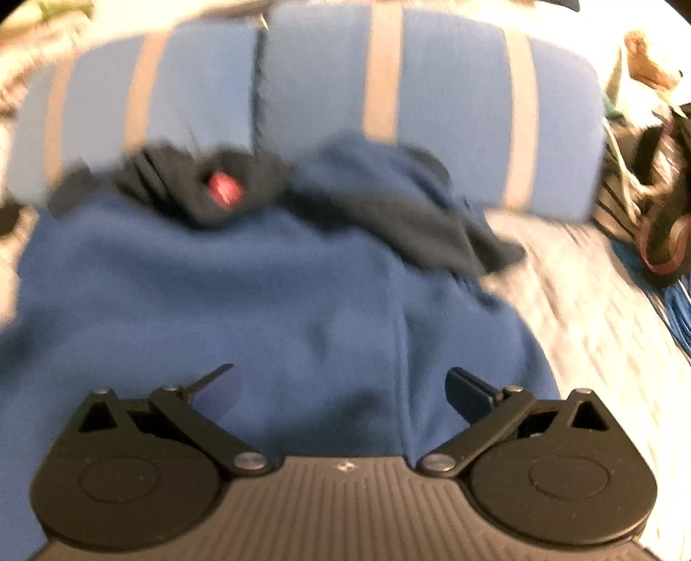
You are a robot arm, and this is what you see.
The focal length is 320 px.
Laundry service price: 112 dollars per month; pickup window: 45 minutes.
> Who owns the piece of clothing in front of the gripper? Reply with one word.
Unknown
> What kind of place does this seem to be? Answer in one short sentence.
It looks like the top of a bed with a pale quilted cover.
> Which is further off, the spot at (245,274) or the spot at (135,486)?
The spot at (245,274).
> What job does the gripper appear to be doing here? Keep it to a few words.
Handling or folding a garment
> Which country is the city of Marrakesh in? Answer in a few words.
Morocco, in North Africa
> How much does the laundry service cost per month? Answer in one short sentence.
The laundry service costs 112 dollars per month.
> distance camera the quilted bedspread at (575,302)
Roughly 30.4 centimetres.
